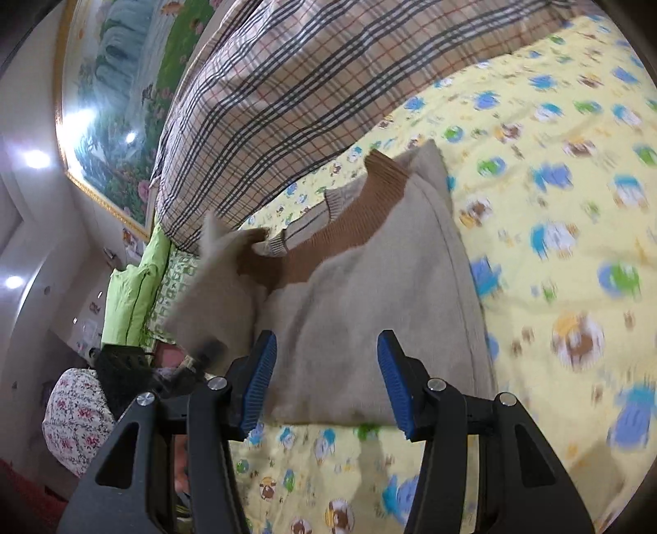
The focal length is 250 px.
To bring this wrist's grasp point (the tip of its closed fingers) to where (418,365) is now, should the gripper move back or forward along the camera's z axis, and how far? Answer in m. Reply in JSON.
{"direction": "back", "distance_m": 0.042}

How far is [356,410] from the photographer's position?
0.535 feet

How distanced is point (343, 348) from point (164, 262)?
87.3cm

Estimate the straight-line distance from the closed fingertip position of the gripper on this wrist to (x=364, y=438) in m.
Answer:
0.09

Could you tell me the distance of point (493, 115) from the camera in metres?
0.18

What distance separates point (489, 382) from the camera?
10.3cm

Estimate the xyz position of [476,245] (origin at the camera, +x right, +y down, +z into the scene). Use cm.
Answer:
(11.2, -2.0, 16.5)

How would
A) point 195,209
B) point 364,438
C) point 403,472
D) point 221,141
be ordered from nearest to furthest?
point 403,472 < point 364,438 < point 221,141 < point 195,209

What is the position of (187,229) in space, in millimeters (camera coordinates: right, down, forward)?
(-465, -142, 756)

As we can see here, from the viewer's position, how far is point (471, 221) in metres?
0.18

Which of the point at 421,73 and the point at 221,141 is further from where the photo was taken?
the point at 221,141

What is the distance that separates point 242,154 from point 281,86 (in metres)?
0.18

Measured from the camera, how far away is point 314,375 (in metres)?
0.21

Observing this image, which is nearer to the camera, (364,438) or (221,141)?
(364,438)

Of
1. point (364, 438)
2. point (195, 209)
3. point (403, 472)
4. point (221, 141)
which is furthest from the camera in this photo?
point (195, 209)

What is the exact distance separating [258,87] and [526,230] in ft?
1.52

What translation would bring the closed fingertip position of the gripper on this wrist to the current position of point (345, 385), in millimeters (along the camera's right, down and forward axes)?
(14, 52, 54)

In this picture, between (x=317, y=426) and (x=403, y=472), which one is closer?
(x=403, y=472)

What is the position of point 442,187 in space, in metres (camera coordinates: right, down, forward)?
(0.107, -0.077, 0.206)

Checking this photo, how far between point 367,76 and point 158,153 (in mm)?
822

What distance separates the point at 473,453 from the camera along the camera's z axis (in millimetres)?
88

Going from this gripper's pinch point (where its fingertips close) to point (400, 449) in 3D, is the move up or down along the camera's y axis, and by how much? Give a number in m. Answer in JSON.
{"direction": "down", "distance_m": 0.072}

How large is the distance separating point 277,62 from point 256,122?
0.14 meters

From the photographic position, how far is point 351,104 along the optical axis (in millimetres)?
369

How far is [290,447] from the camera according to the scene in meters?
0.20

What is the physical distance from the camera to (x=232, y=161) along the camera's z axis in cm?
50.6

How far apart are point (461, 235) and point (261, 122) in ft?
1.39
